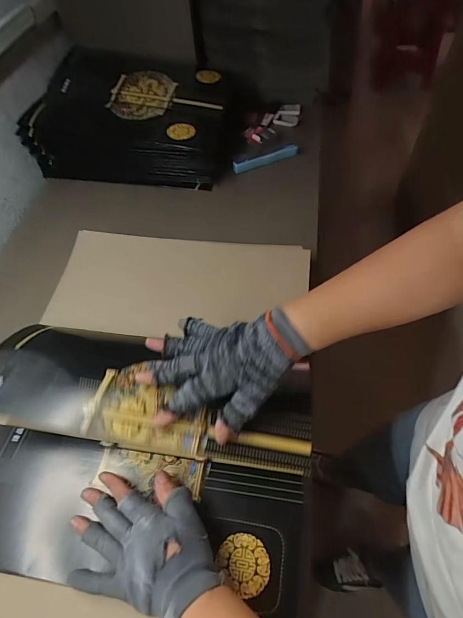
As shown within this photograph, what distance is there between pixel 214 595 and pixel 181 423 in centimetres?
14.7

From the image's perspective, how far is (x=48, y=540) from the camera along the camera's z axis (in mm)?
386

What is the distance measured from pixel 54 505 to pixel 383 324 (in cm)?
41.4

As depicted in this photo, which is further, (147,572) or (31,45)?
(31,45)

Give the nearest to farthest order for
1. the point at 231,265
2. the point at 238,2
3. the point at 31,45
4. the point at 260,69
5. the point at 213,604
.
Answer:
the point at 213,604 → the point at 231,265 → the point at 31,45 → the point at 238,2 → the point at 260,69

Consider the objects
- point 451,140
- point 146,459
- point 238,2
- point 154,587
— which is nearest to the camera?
point 154,587

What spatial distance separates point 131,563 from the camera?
1.131ft

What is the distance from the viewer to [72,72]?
80.8cm

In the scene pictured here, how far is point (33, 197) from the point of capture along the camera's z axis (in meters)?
0.761

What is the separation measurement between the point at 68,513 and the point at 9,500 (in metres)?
0.071

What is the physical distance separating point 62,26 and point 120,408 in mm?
885

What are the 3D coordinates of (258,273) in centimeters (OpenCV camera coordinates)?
(4.4, -5.8, 58.4)

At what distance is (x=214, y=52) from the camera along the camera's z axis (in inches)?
33.71

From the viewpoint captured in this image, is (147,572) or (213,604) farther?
(147,572)

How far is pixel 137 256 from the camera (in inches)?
23.19

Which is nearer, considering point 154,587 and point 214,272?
point 154,587

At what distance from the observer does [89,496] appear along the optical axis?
40.0 centimetres

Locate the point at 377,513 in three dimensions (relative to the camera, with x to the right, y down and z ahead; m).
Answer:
(0.423, 0.591, 1.030)

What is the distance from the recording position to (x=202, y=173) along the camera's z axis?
2.426 ft

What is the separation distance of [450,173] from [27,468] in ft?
6.012

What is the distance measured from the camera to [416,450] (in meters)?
0.530

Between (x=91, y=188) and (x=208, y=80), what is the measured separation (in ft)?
1.153

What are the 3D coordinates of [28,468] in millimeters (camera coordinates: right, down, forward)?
(-242, 190, 425)
